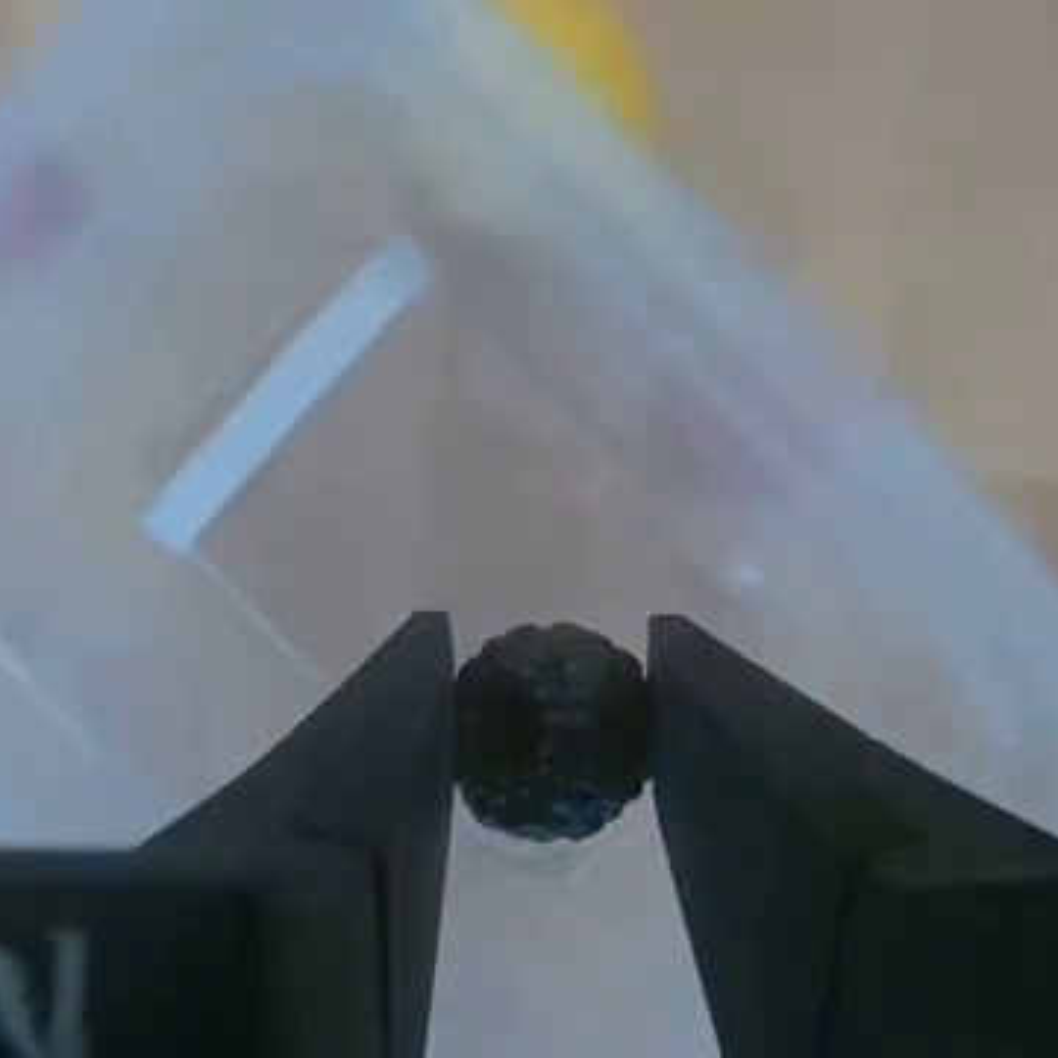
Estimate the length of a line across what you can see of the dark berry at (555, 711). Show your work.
True size ~ 2.2 cm
Endpoints: (555, 627), (555, 839)
Apparent size = 839 - 627 = 212 px
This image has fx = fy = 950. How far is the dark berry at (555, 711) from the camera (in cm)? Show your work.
Distance = focal length * true size / apparent size = 950 * 2.2 / 212 = 9.9 cm
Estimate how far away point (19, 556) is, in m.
0.204
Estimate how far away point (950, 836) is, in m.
0.062
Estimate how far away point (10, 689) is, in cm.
20.6
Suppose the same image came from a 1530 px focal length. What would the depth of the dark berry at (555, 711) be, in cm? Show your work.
Distance = focal length * true size / apparent size = 1530 * 2.2 / 212 = 15.9 cm
